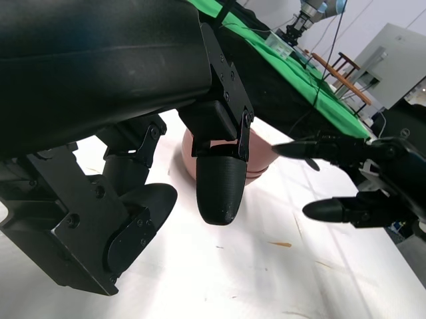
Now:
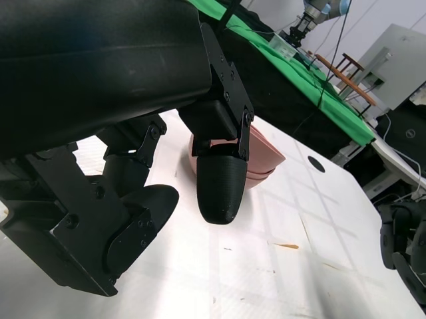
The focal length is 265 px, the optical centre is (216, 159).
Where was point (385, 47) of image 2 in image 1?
[380, 46]
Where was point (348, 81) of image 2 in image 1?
[344, 80]
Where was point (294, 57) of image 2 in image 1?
[290, 56]
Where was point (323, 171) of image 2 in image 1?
[318, 169]
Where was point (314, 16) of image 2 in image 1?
[310, 15]
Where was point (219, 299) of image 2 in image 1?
[212, 297]
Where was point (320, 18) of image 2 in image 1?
[316, 16]
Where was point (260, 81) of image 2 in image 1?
[256, 79]
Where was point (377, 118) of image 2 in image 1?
[373, 117]
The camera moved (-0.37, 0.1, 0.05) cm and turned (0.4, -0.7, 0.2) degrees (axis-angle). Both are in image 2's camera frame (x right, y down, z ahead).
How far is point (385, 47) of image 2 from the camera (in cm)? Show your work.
In image 1: (380, 46)
Lens distortion: small
With the camera's turn undone = (380, 46) rotated by (-0.4, 0.7, -0.2) degrees = (384, 47)
Shift in x = 384 − 385 = -1 px, too small to triangulate
Estimated depth ≈ 171.8 cm
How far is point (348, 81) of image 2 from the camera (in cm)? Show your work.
In image 1: (344, 80)
Lens distortion: small
With the camera's turn undone = (344, 80) rotated by (-0.4, 0.7, -0.2) degrees = (347, 81)
Shift in x = 347 − 348 = -1 px, too small to triangulate
Estimated depth ≈ 118.9 cm
